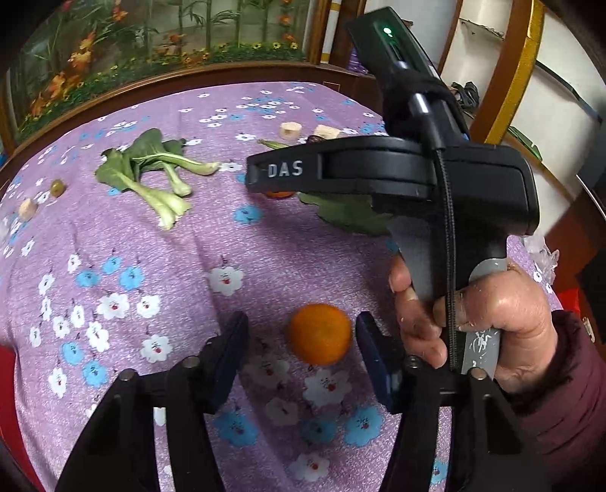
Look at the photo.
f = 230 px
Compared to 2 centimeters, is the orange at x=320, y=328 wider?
yes

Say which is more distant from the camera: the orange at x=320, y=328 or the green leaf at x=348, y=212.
the green leaf

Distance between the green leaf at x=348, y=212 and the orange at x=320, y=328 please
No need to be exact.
about 11 centimeters

